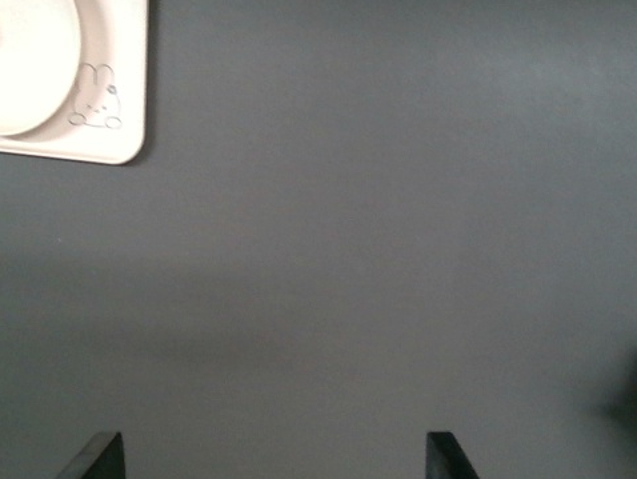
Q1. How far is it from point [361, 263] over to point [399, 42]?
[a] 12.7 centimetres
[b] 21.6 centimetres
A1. [b]

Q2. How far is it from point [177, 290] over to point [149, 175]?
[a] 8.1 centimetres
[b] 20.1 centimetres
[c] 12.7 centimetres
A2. [c]

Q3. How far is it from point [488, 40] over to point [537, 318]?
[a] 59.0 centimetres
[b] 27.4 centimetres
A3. [b]

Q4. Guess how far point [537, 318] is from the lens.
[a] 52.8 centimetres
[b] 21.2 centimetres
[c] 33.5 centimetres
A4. [a]

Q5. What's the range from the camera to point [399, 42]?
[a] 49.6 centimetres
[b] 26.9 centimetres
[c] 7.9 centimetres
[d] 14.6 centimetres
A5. [a]

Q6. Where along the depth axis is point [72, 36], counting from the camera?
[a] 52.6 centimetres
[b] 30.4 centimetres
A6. [a]

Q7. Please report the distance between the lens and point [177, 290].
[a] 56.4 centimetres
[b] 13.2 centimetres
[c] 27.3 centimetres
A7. [a]

